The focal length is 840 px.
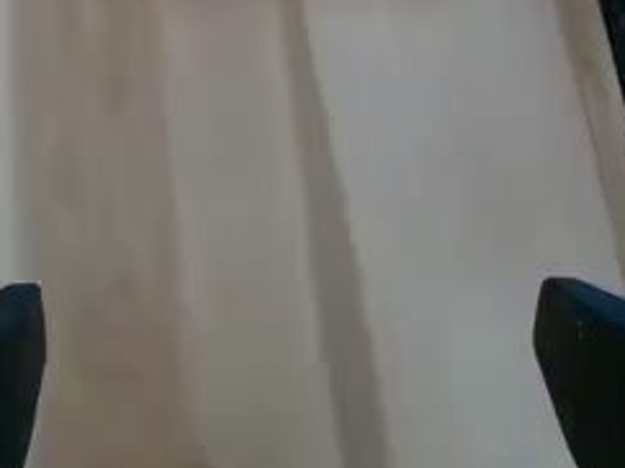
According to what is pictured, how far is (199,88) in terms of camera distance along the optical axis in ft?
0.864

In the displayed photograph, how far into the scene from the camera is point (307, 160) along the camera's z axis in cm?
27.4

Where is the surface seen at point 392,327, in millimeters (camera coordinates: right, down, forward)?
(24, 29, 273)

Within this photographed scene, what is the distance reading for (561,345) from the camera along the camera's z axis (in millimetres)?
106

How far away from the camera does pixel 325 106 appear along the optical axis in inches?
11.08

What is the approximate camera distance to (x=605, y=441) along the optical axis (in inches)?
3.83

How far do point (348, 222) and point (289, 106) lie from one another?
0.140 feet

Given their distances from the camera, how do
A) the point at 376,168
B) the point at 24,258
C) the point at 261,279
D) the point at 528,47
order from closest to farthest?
the point at 24,258, the point at 261,279, the point at 376,168, the point at 528,47

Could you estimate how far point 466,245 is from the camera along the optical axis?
292 mm

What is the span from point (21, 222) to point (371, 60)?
0.440 ft

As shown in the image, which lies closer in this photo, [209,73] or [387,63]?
[209,73]

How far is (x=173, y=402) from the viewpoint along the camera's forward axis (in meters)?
0.238

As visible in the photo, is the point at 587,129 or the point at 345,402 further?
the point at 587,129

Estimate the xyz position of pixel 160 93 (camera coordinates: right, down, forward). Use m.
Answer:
(-0.048, -0.044, 0.257)

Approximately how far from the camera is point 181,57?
263mm

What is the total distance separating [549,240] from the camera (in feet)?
1.007

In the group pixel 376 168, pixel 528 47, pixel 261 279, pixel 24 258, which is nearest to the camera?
pixel 24 258

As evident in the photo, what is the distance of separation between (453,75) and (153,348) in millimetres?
149

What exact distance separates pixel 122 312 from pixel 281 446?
61 millimetres

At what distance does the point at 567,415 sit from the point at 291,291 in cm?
16.0

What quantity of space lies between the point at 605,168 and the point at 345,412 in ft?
0.470

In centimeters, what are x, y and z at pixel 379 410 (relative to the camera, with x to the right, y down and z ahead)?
(2.0, 5.4, 26.4)

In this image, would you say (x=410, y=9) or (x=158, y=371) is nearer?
(x=158, y=371)
